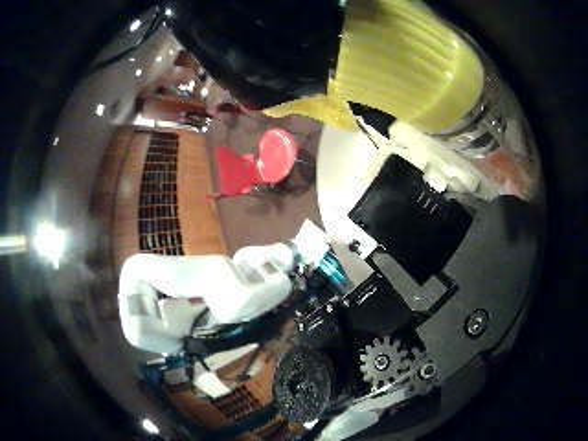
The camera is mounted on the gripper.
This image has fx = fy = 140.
### What's the camera depth reading for the surface at (294, 127)? Answer in a sentence.
Seen from the camera, the surface at (294, 127) lies at a depth of 1.34 m.

### The surface at (318, 232) or the surface at (333, 136): which one is farther away from the camera? Answer in a sentence.
Between the surface at (318, 232) and the surface at (333, 136), the one lying at greater depth is the surface at (318, 232).

### Does the wood-slatted wall at (169, 197) lie beyond 0.8 m of the camera?
yes

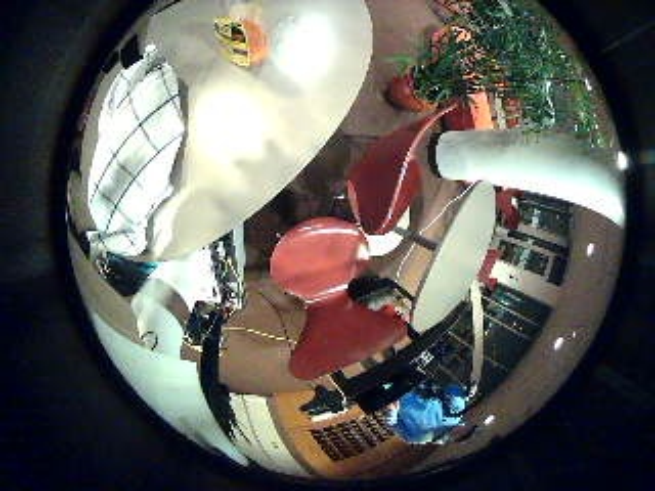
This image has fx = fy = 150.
### What's the camera depth reading for the round white table at (308, 93)? Answer in a sentence.
Seen from the camera, the round white table at (308, 93) lies at a depth of 0.21 m.

### The surface at (406, 134) or the surface at (459, 119): which one is farther away from the camera? Answer in a sentence.
Between the surface at (406, 134) and the surface at (459, 119), the one lying at greater depth is the surface at (459, 119).

### Does the surface at (381, 303) lie beyond 0.7 m of the camera?
yes

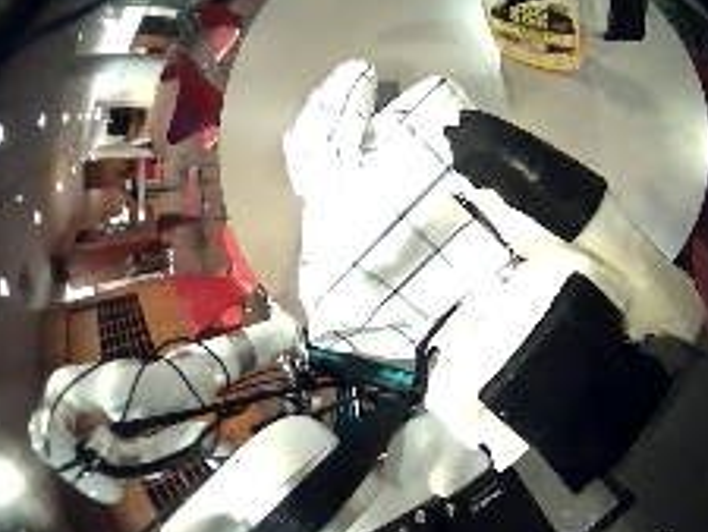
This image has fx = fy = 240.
### What's the camera depth reading for the surface at (291, 102)? Answer in a sentence.
Seen from the camera, the surface at (291, 102) lies at a depth of 0.37 m.

### The surface at (448, 203) or the surface at (193, 288): which one is farther away from the camera? Answer in a sentence.
Between the surface at (448, 203) and the surface at (193, 288), the one lying at greater depth is the surface at (193, 288).

### Does the surface at (206, 376) lie beyond 0.91 m of the camera?
no

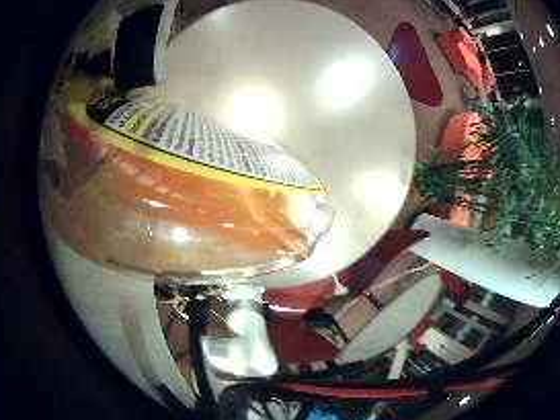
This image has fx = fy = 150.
### What's the camera depth reading for the surface at (249, 97)? Answer in a sentence.
Seen from the camera, the surface at (249, 97) lies at a depth of 0.33 m.

### The surface at (312, 62) or the surface at (431, 138): which one is farther away from the camera? Answer in a sentence.
Between the surface at (312, 62) and the surface at (431, 138), the one lying at greater depth is the surface at (431, 138).

### Does the round white table at (310, 119) lie beyond 0.2 m of the camera?
yes

